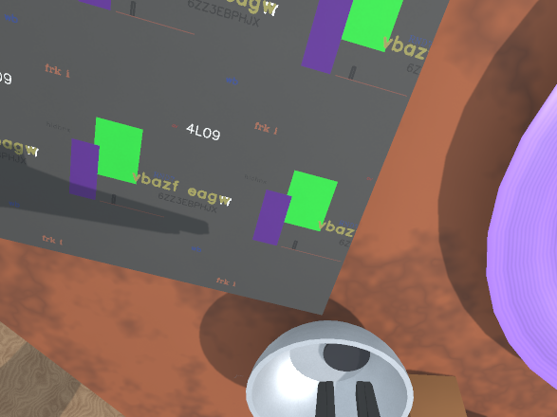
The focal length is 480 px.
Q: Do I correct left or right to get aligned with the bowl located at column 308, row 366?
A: Left
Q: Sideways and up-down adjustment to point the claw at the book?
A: 1.8 inches left; 2.5 inches up
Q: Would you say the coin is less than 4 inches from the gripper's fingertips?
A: No
